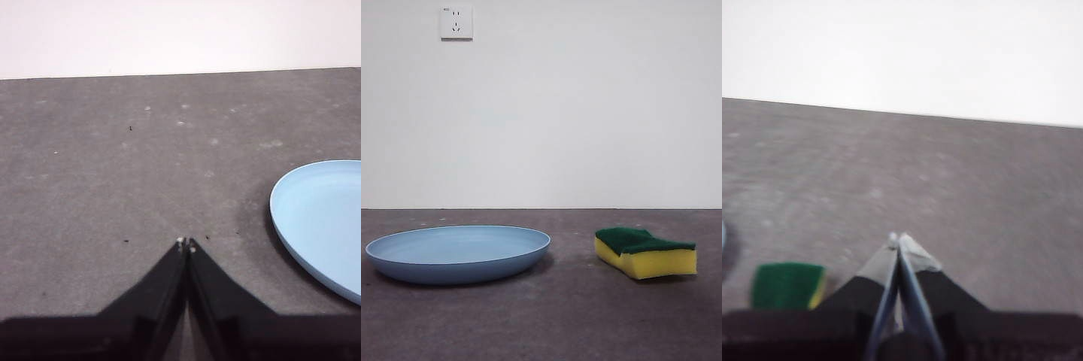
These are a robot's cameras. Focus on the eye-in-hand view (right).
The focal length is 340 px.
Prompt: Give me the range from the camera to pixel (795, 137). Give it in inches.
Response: roughly 26.9 in

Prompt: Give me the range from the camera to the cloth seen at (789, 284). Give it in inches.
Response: roughly 12.7 in

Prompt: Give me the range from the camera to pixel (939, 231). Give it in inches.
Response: roughly 17.2 in

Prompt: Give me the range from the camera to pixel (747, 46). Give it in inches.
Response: roughly 31.5 in

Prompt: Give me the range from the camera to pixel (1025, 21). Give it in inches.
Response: roughly 25.5 in

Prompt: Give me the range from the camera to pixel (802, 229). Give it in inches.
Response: roughly 17.4 in

